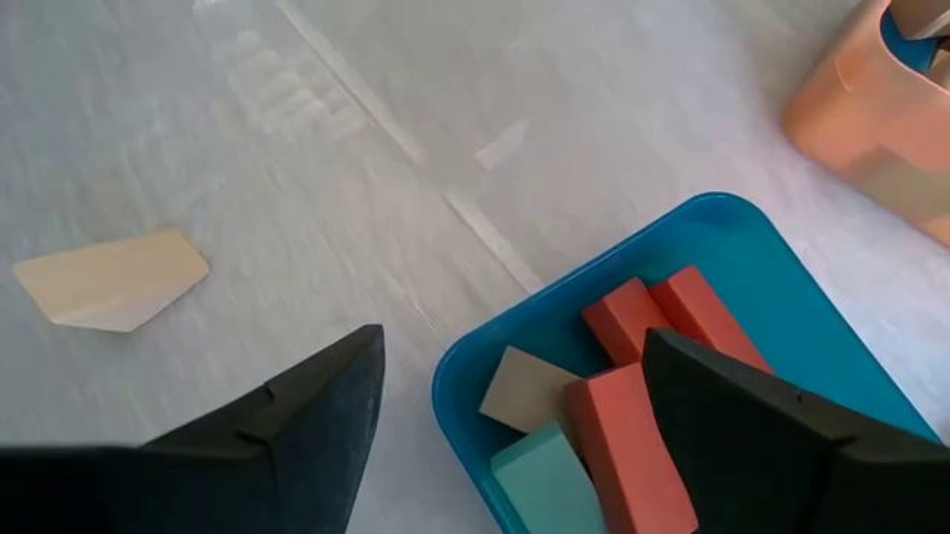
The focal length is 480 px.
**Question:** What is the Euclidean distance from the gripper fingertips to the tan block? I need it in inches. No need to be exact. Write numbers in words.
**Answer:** seven inches

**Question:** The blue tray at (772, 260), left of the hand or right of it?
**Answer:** right

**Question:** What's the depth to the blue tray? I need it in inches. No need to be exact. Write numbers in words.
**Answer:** seven inches

